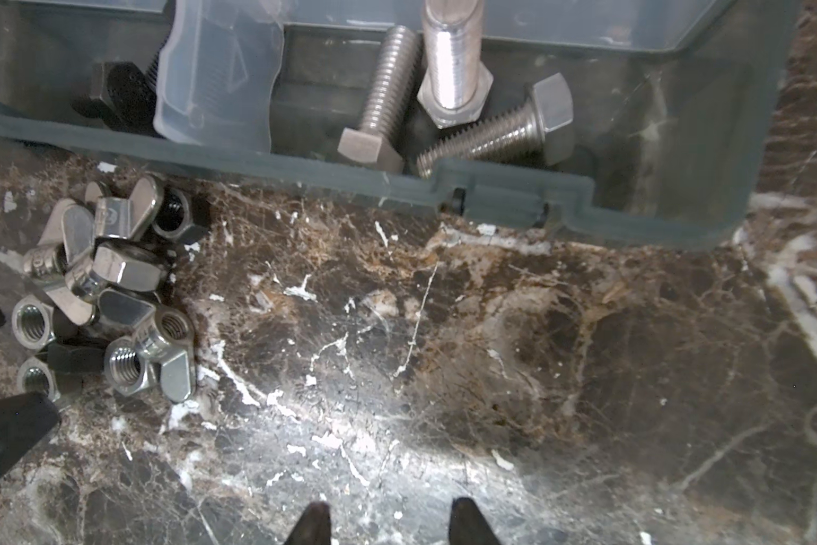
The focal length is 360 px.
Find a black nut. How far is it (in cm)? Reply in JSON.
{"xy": [181, 224], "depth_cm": 15.1}
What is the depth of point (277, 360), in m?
0.160
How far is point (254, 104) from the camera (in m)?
0.135
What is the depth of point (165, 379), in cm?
16.4
